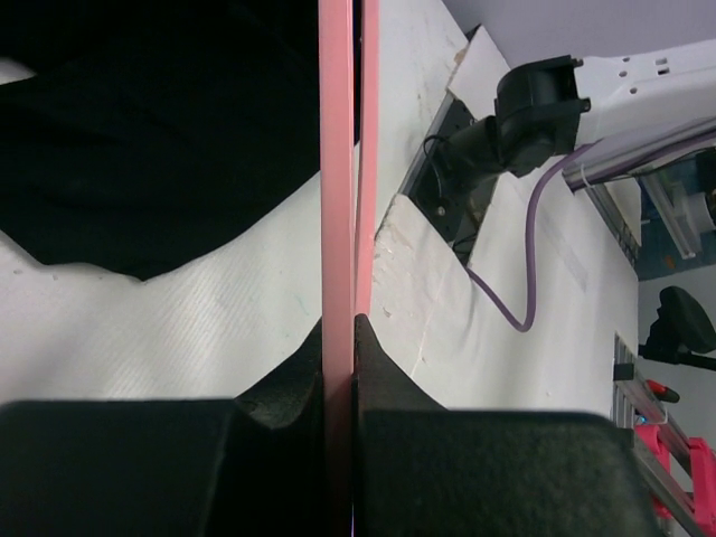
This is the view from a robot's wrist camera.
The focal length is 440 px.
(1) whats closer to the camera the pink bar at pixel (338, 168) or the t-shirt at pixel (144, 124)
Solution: the pink bar
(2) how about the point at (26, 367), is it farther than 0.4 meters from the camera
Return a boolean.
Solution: false
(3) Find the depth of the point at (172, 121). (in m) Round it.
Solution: 0.29 meters
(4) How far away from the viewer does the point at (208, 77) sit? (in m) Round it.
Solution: 0.31 meters
